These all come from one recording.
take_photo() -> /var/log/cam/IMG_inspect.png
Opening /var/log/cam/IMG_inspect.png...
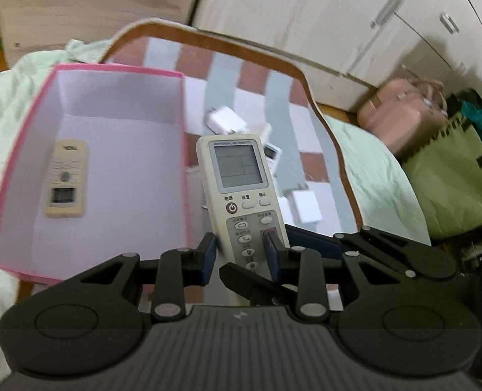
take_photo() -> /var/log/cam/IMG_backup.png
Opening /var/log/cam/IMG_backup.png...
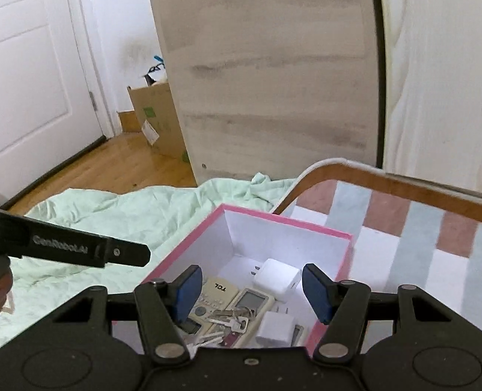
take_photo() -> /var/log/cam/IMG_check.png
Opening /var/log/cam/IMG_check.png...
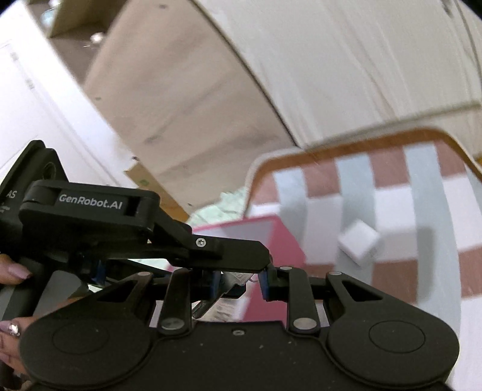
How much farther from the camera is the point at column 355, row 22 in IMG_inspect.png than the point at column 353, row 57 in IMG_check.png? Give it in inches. 6.1 inches.
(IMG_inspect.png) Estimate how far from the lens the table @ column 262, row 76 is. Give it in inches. Roughly 19.9 inches.
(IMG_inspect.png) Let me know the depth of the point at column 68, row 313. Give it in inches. Roughly 2.0 inches.
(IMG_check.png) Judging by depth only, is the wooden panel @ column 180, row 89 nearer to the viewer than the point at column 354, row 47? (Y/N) N.
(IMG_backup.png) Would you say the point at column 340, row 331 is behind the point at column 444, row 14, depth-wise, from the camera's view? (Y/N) N.
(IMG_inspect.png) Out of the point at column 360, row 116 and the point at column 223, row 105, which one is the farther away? The point at column 360, row 116.
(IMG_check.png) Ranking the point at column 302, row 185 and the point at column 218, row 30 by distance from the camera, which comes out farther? The point at column 302, row 185.
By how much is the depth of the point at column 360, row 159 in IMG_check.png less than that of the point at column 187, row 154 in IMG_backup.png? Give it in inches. 20.0 inches.
